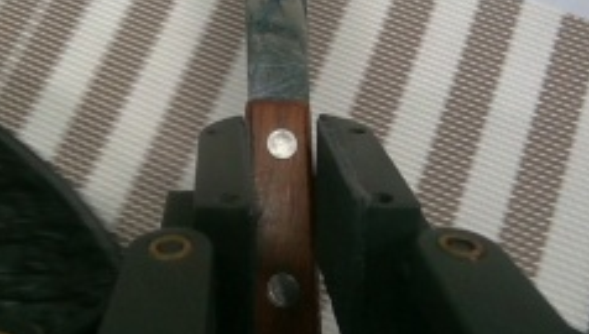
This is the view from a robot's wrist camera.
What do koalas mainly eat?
Eucalyptus leaves

Give me the depth of the striped placemat near column 501, row 119. (Unit: millimetres) Just the number.
148

does the surface at column 451, row 11 exceed 60 mm in distance from the camera
yes

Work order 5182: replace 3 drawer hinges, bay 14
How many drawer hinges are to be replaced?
3 drawer hinges

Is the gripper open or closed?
Closed around a handle

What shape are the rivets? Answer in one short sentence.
The rivets are round.

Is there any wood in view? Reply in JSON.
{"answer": "yes"}

The surface at column 157, row 43 is how far from the camera, in millimetres? Just the number.
144

How much distance lies between the striped placemat near column 501, row 119 and the surface at column 538, row 105, point to point, in millimetres? Just the number.
11

